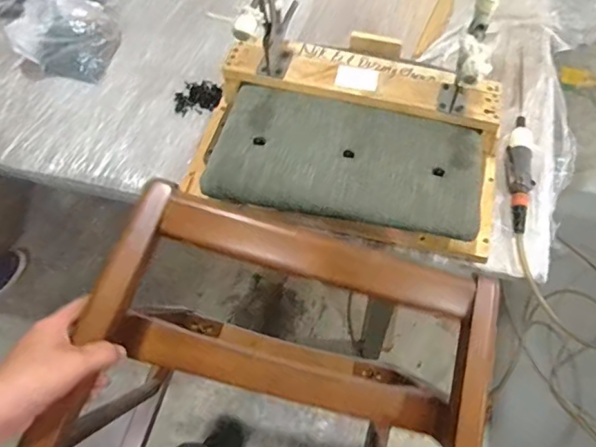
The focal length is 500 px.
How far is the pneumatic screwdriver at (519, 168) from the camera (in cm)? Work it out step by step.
Opposite edges: (518, 116), (520, 235)
Actual size across the view ≈ 22.2 cm
Apparent size = √((520 - 518)² + (235 - 116)²) = 119 px
Distance from the camera = focal length · actual size / apparent size = 500 · 22.2 / 119 = 93.3 cm
